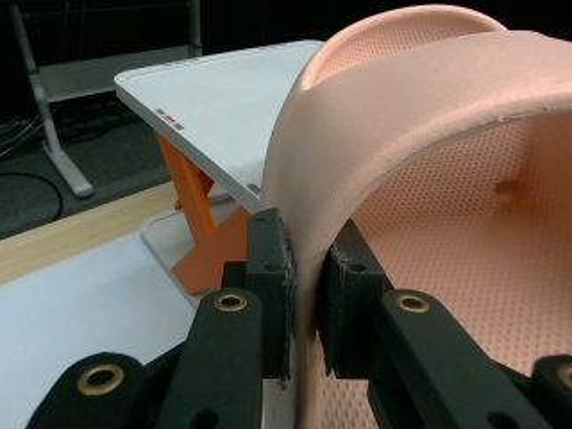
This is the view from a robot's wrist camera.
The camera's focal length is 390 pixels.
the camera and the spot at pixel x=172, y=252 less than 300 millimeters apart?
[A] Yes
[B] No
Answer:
B
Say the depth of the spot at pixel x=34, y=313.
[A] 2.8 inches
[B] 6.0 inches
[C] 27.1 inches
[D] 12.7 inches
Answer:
D
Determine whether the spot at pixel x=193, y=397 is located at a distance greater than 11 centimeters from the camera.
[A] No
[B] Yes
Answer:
A
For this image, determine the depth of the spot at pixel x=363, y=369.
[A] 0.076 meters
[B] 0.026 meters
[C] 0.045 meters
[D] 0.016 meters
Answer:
A
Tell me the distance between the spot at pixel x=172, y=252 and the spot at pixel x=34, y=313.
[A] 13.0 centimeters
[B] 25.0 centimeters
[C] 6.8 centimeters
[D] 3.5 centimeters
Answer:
A
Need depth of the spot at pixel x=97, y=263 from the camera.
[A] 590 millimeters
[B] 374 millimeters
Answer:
B
